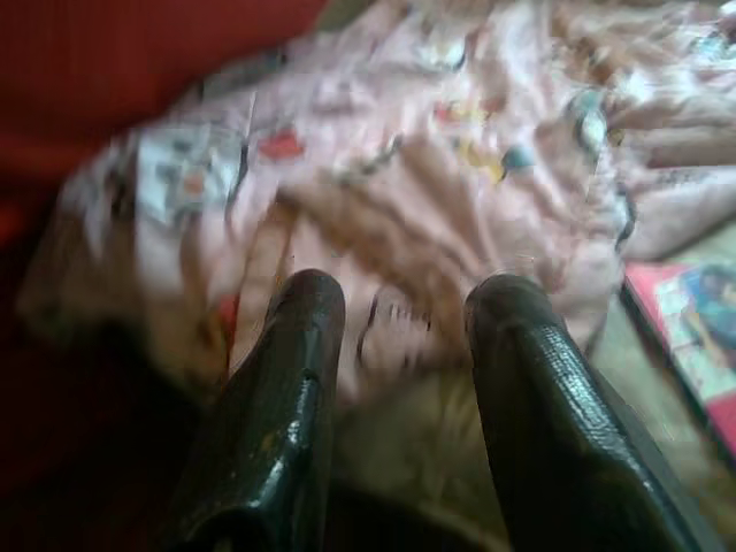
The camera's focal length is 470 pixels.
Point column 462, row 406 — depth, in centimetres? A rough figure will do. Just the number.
31
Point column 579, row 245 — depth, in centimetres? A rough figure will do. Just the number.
34
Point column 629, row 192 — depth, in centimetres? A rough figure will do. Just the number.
42
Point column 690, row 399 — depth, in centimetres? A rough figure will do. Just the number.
28
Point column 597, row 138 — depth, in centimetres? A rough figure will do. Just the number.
42
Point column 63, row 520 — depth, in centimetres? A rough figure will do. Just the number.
72
